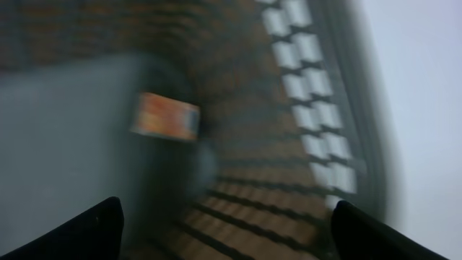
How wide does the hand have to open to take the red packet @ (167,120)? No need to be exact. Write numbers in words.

Five centimetres

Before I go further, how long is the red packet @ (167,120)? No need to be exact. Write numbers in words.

Eight centimetres

